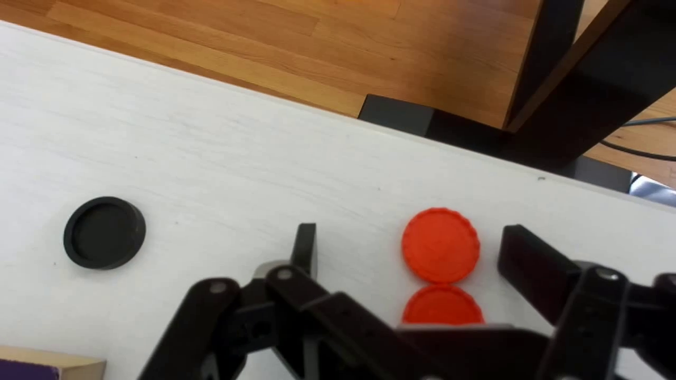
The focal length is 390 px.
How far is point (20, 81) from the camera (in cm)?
19.5
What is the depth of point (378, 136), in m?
0.18
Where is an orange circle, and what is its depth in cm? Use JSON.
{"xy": [440, 239], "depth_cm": 15.9}
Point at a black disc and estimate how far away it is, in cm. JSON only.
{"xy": [104, 234], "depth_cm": 16.5}
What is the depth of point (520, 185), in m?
0.17
